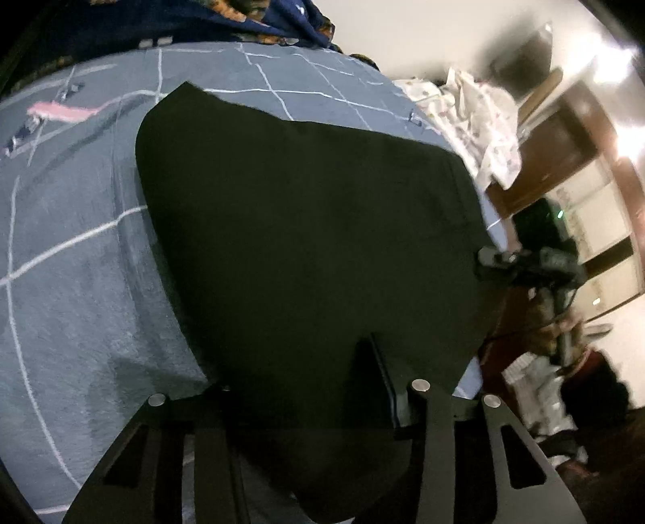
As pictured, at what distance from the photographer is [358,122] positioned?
274 millimetres

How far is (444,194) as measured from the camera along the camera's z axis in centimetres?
19.3

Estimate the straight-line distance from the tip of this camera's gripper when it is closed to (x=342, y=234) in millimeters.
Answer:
58

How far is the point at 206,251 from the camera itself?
0.100m

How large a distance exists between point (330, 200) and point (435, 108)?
920mm

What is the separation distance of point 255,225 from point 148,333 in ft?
0.242

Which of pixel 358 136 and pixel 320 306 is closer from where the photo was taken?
pixel 320 306

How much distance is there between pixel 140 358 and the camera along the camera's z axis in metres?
0.087

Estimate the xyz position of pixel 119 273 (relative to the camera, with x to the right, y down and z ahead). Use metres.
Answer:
(-0.103, 0.000, 0.094)

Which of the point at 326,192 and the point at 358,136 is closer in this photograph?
the point at 326,192

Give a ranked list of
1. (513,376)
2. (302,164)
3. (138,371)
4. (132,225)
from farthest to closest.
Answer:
(513,376)
(302,164)
(132,225)
(138,371)

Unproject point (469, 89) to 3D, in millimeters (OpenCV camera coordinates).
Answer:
(623, -787, 704)

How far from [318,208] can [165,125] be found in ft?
0.348

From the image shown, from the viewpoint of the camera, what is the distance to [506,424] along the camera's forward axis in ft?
0.163

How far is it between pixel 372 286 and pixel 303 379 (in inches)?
2.52

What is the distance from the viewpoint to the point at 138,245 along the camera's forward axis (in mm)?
104

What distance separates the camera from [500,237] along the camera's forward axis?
412 mm

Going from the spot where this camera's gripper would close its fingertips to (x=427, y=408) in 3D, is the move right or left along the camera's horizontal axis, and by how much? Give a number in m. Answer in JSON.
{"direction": "right", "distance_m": 0.033}

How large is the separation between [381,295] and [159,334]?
11.9 centimetres

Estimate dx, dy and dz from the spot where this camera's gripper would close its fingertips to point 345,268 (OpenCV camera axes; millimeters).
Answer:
(12, -37, 1)

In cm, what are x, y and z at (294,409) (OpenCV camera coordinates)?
(-1.2, 5.7, 9.2)

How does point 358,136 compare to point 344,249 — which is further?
point 358,136

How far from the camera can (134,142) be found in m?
0.118

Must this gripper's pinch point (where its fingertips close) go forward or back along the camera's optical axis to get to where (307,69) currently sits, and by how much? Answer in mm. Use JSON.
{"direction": "forward", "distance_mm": 155}

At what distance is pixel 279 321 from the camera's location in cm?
10.4

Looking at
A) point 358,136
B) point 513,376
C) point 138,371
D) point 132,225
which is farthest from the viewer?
point 513,376

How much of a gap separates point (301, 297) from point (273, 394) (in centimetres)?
4.5
